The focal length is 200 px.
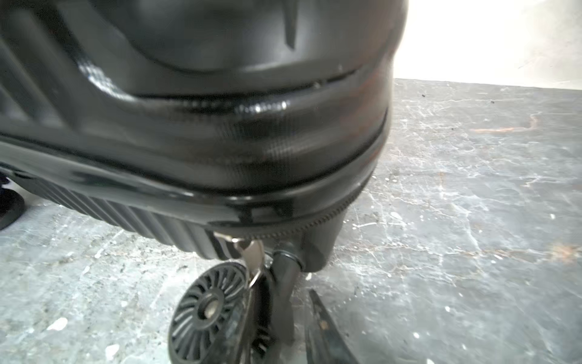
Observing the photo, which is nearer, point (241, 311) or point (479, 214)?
point (241, 311)

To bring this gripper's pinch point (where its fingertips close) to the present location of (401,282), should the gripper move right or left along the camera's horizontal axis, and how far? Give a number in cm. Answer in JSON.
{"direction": "right", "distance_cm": 9.1}

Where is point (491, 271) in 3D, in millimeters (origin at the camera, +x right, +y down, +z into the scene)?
(162, 64, 156)

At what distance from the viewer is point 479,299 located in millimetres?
144

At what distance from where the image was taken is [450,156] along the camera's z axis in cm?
24.7

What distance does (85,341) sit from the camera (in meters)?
0.139

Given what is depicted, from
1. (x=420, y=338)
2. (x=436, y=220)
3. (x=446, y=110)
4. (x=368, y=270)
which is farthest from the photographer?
(x=446, y=110)

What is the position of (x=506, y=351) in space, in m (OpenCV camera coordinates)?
(0.139, 0.097, 0.125)

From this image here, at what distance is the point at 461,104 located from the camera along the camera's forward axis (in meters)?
0.329

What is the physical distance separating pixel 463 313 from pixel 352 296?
73mm

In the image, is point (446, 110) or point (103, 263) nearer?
point (103, 263)

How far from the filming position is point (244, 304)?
83 mm

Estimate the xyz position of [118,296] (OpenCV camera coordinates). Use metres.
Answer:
(-0.125, 0.083, 0.157)

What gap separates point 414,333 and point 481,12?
474 millimetres

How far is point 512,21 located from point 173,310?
1.935 ft

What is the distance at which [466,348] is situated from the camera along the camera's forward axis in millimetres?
127

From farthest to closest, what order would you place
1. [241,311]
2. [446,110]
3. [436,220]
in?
[446,110], [436,220], [241,311]

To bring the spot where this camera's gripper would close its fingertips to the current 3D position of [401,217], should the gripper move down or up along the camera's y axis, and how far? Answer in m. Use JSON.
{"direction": "up", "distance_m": 0.019}

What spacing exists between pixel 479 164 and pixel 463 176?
3.3 centimetres

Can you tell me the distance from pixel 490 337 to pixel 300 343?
4.76 inches

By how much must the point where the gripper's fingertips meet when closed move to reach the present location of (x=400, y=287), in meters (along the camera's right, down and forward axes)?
(0.089, 0.023, 0.057)

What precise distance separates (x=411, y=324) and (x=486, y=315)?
0.168ft

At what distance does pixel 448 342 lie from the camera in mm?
129

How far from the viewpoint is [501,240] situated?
0.564 feet

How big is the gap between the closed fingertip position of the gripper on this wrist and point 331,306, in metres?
0.070

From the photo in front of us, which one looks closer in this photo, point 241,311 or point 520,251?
point 241,311

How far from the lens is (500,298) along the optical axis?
144 mm
